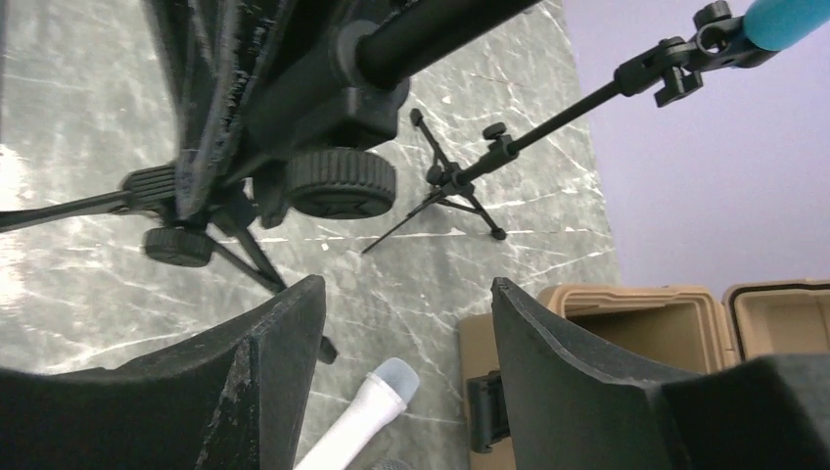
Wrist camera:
What left-right shift would put the TCP in line with the blue microphone at pixel (783, 20)? Answer: Best guess: 193 mm right.
How far ahead of the fingertips, in the direction they point, is the blue microphone at pixel (783, 20)? Answer: Around 145 mm forward.
